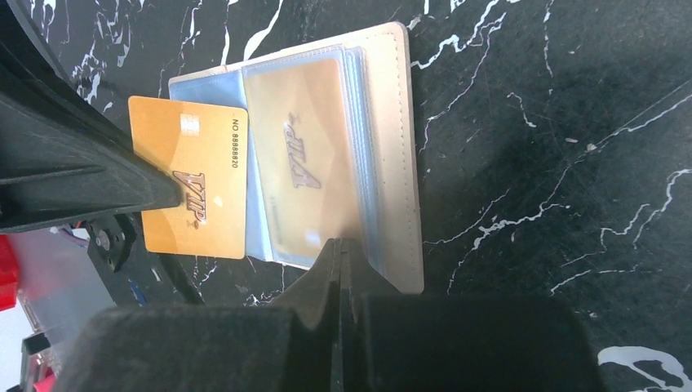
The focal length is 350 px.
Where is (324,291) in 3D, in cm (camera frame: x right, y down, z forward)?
(-0.5, 2.2, 8.6)

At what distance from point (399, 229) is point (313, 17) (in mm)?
94

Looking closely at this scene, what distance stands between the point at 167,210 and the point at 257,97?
0.08 metres

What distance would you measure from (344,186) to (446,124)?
4.7 centimetres

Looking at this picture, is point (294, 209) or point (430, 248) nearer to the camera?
point (430, 248)

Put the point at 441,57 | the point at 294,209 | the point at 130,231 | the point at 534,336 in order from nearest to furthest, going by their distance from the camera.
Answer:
the point at 534,336, the point at 441,57, the point at 294,209, the point at 130,231

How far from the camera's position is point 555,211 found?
0.11 meters

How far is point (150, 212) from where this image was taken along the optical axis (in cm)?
18.3

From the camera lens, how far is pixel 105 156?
0.16 m

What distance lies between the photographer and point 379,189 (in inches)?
5.52

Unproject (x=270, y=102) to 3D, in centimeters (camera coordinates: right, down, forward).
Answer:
(-3.4, -4.3, 15.6)

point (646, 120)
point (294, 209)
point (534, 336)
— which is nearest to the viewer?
point (534, 336)

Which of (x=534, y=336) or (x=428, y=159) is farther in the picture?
(x=428, y=159)

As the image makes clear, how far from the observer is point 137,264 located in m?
0.31

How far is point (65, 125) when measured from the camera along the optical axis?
0.15 meters

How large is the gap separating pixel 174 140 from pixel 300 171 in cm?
6.5

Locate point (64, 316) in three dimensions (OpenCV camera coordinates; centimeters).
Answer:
(-40.9, 16.9, 50.6)

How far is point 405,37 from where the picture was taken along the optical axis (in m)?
0.12

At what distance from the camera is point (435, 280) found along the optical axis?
0.463 ft

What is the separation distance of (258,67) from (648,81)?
13.7 centimetres

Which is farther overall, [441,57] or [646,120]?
[441,57]

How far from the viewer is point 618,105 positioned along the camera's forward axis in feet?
0.31
